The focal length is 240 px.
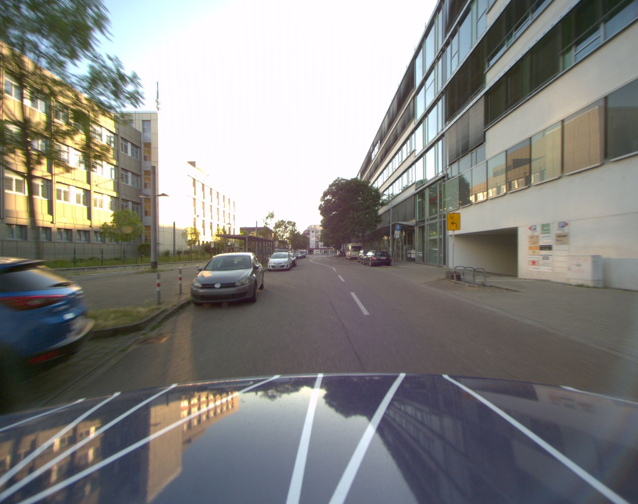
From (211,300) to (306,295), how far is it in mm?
3371

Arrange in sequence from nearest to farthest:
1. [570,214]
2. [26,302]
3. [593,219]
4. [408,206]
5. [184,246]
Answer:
[26,302] < [593,219] < [570,214] < [408,206] < [184,246]

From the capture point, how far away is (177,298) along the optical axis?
26.1 ft

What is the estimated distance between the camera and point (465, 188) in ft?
50.1

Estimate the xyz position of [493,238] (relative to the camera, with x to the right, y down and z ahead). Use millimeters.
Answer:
(12641, -958, 17534)

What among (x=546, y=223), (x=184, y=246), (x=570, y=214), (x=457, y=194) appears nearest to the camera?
(x=570, y=214)

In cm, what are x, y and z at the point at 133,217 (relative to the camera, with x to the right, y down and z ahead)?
(-2243, -413, 2949)

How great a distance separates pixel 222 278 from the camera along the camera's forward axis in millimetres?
6886

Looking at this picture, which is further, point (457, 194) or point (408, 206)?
point (408, 206)

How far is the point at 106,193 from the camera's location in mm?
33871

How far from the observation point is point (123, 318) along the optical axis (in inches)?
215

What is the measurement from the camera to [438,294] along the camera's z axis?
820 cm

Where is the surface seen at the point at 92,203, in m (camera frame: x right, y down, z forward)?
(-29.44, -6.30, 31.83)

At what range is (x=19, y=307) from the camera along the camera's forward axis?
8.06 feet

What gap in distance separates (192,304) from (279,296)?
3066 mm

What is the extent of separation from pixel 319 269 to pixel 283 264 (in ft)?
12.2

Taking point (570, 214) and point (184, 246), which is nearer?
point (570, 214)

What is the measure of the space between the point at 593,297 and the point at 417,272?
8.57m

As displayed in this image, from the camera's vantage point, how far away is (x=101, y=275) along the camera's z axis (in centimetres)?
1304

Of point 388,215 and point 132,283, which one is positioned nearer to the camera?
point 132,283

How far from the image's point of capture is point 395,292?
29.0 feet

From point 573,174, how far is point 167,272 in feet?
67.3

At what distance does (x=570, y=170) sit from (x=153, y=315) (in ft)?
46.9
